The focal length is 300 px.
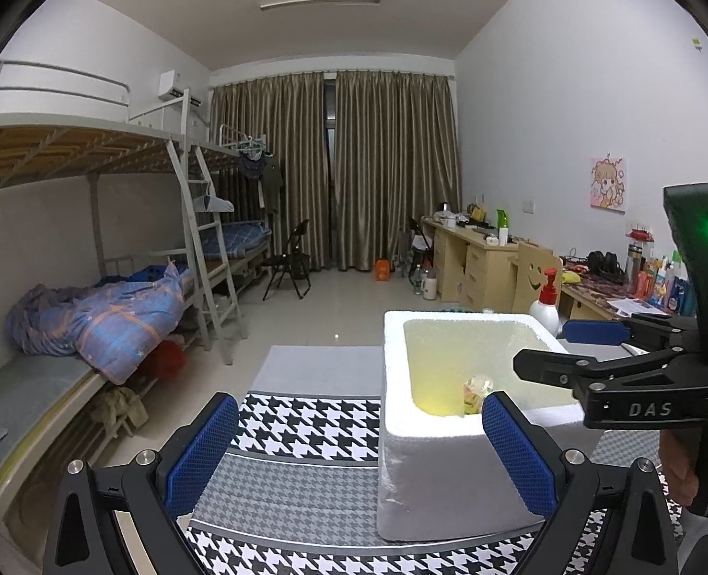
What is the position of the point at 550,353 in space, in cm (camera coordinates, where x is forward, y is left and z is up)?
(12.7, -10.3, -3.3)

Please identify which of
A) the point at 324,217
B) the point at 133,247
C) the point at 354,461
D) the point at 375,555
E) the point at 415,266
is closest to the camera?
the point at 375,555

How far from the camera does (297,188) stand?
11.612 feet

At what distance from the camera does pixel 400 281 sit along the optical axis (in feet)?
11.103

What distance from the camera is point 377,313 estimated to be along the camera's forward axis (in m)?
2.536

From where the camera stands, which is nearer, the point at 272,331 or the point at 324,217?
the point at 272,331

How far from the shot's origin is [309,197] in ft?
11.752

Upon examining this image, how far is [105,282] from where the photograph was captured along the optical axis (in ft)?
5.205

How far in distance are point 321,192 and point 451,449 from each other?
145.26 inches

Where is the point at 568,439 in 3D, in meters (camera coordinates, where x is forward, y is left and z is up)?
(0.135, -0.140, -0.096)

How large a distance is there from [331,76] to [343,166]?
1297mm

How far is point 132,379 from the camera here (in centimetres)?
124.0

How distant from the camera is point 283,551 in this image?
17.8 centimetres

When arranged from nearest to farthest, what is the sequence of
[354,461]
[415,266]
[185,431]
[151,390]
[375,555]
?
[185,431] → [375,555] → [354,461] → [151,390] → [415,266]

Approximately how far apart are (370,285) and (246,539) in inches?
120.71

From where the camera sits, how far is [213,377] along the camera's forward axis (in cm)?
159.9

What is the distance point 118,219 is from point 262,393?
249.9cm

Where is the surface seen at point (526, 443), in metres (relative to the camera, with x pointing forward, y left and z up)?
(0.069, -0.052, -0.047)

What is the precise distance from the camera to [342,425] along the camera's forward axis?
35.2 centimetres

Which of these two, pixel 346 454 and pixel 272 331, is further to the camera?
pixel 272 331

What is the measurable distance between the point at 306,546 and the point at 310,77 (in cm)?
420.1

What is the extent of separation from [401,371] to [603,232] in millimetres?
1728

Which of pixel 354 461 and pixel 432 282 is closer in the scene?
pixel 354 461
